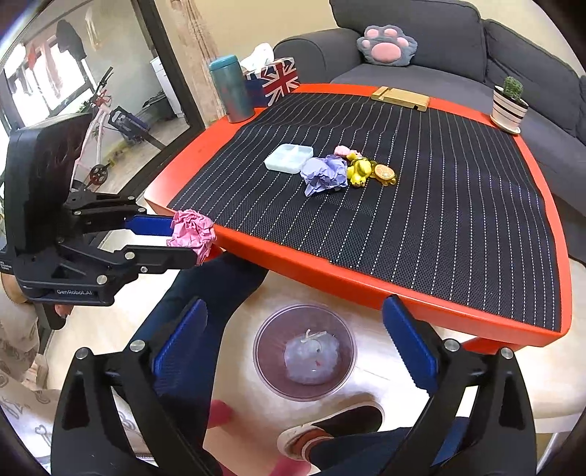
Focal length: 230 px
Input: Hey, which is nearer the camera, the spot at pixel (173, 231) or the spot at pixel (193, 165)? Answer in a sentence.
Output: From the camera's viewpoint, the closer of the spot at pixel (173, 231) and the spot at pixel (193, 165) is the spot at pixel (173, 231).
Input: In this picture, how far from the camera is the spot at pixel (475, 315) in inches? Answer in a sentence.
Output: Relative to the camera, the spot at pixel (475, 315) sits at a depth of 5.7 inches.
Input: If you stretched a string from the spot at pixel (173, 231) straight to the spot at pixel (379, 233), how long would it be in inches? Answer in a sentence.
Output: The Euclidean distance from the spot at pixel (173, 231) to the spot at pixel (379, 233) measures 7.4 inches.
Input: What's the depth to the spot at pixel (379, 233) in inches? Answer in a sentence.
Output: The spot at pixel (379, 233) sits 8.6 inches from the camera.
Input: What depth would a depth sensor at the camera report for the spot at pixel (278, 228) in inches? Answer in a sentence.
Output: Relative to the camera, the spot at pixel (278, 228) sits at a depth of 9.7 inches.
